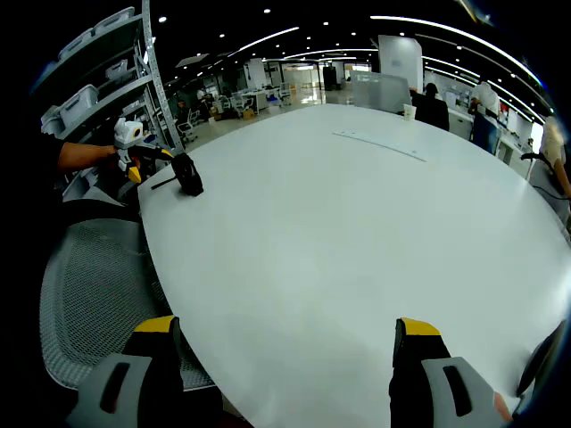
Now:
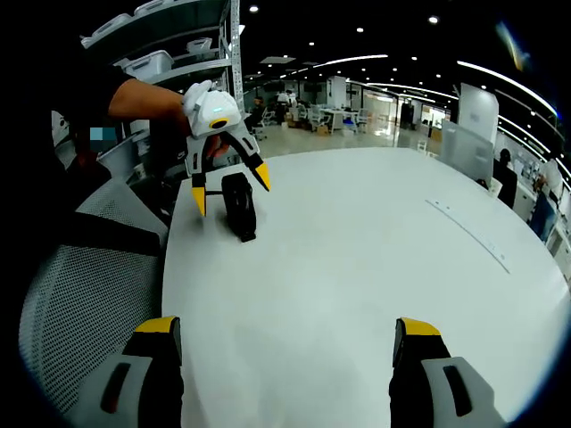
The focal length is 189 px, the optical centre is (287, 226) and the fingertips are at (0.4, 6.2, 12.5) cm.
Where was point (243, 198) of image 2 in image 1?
[188, 168]
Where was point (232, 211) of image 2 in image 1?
[184, 180]
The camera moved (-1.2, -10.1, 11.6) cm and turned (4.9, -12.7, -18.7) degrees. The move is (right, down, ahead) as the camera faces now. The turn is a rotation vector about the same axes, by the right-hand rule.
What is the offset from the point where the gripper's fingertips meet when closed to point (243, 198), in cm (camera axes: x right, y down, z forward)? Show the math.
Same point in image 1: (188, 168)
Lens distortion: too large to triangulate
Depth by eye ~ 29.6 cm
Right of the camera ~ -7.1 cm
Down from the camera ~ -4.5 cm
From the fingertips = (right, down, depth) - fingertips = (-7.1, -4.5, 29.6) - (0.4, 6.2, 12.5) = (-7.5, -10.7, 17.1) cm
Is that point where the fingertips would close? no
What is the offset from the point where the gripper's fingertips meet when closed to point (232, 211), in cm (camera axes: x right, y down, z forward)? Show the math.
Same point in image 1: (184, 180)
Lens distortion: too large to triangulate
Depth by eye ~ 29.8 cm
Right of the camera ~ -8.9 cm
Down from the camera ~ -2.4 cm
From the fingertips = (right, down, depth) - fingertips = (-8.9, -2.4, 29.8) - (0.4, 6.2, 12.5) = (-9.3, -8.6, 17.3) cm
Is that point where the fingertips would close? no
